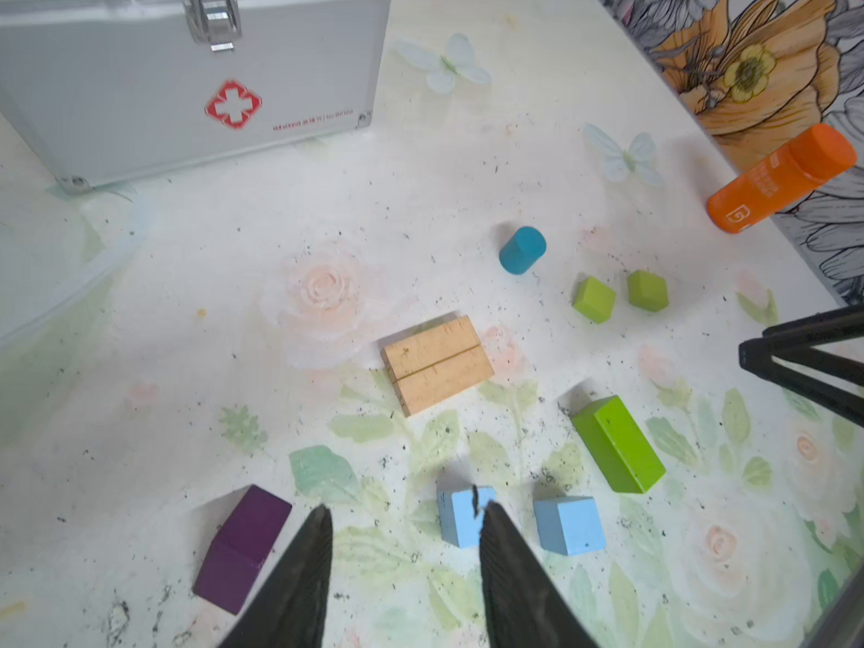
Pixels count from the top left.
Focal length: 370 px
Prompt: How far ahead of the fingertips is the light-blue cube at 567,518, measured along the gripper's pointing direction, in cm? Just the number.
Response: 10.1

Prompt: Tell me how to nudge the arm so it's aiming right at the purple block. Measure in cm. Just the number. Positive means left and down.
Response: +8.7, +10.4

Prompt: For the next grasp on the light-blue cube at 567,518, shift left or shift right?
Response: right

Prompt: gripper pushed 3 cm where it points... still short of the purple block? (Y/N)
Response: Y.

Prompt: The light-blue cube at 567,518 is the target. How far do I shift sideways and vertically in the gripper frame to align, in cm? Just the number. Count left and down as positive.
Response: -10.6, +13.3

